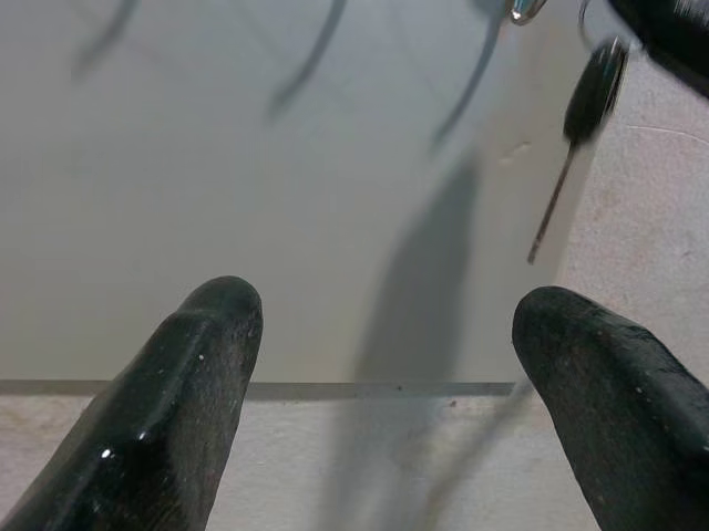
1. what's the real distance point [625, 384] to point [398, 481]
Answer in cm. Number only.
19.0
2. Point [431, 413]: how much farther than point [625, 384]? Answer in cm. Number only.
15.4
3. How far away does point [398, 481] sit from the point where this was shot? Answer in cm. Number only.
22.9
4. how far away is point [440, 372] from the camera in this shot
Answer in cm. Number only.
22.0
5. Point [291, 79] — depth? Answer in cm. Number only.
16.0
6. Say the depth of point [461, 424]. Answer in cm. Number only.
22.9
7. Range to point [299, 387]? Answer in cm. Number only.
19.5
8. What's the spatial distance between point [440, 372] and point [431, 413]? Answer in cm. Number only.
2.1
